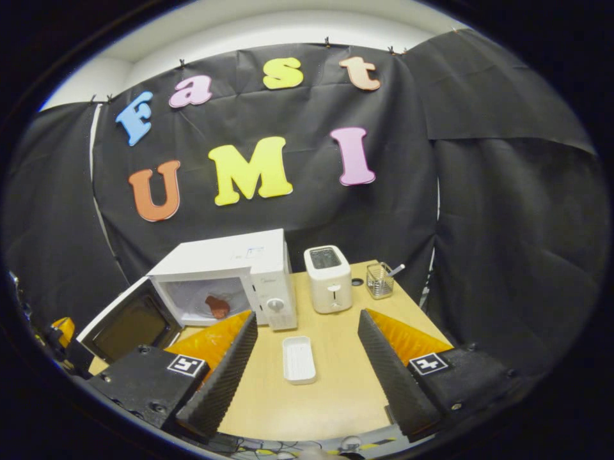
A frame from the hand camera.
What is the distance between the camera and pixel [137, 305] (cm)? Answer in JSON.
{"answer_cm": 36.1}

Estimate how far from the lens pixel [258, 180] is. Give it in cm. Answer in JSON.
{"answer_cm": 88.9}

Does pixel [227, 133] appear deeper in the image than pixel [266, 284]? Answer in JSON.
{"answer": true}

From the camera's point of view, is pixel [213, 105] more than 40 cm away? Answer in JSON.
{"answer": true}

